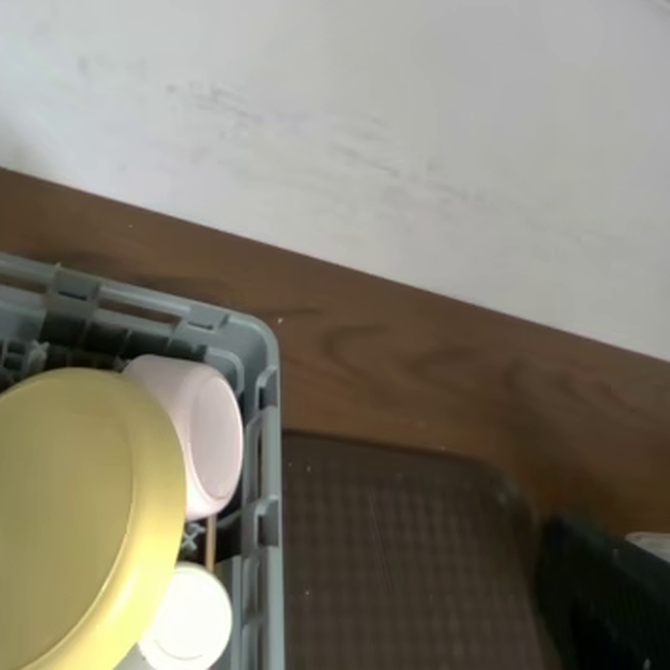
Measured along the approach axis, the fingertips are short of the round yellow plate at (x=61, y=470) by 18.4 centimeters.
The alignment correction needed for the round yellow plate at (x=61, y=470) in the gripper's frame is 9.9 centimeters left and 13.4 centimeters down.
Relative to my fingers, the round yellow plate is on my left.
